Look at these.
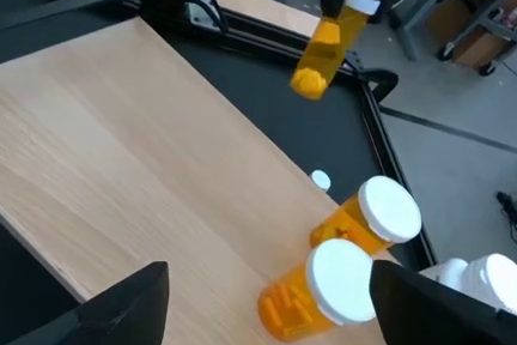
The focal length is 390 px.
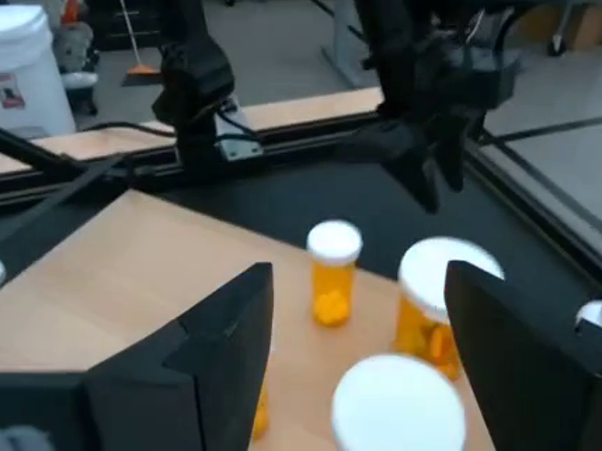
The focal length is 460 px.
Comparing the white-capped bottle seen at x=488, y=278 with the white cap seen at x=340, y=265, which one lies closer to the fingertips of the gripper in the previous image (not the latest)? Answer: the white cap
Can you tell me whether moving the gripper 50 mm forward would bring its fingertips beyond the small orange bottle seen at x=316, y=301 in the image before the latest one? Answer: nope
